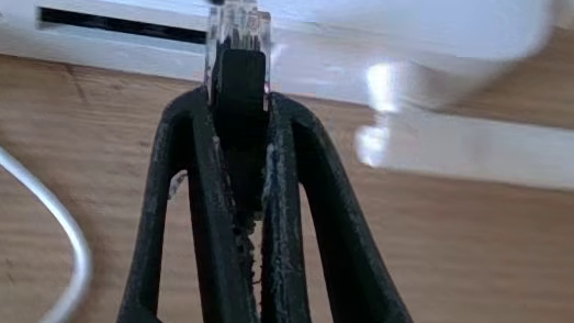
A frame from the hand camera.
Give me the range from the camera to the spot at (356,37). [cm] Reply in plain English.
It's about 16.1 cm away.
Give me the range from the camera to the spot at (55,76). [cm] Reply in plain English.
It's about 17.0 cm away.
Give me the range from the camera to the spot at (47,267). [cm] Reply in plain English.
It's about 15.5 cm away.
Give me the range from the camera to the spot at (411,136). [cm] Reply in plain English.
It's about 16.7 cm away.
